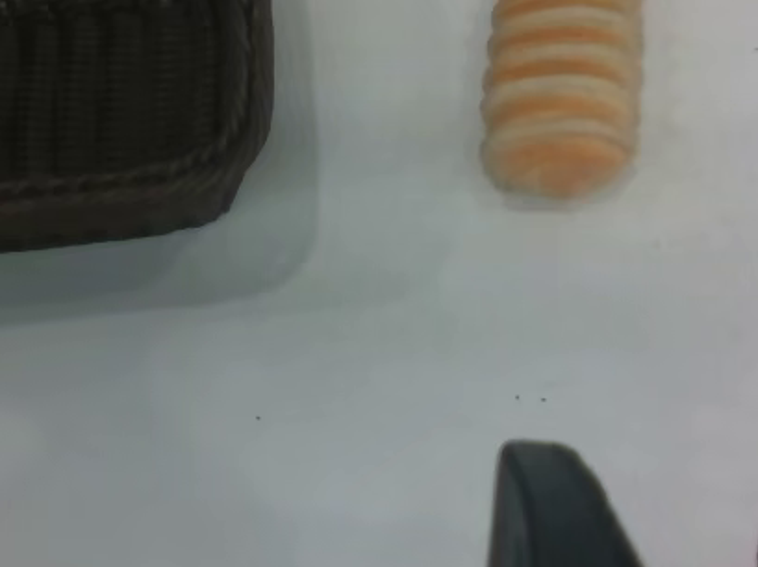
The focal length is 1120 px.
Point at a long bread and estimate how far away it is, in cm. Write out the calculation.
Location: (564, 49)
Edges: (487, 48), (641, 56)
Apparent span = √((641 − 487)² + (56 − 48)²) = 154 px
Real span ≈ 6.3 cm
Depth = focal length × real span ÷ apparent span = 1120 × 6.3 ÷ 154 = 45.8 cm
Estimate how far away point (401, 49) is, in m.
0.539
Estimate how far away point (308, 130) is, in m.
0.528
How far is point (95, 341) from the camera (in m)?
0.500
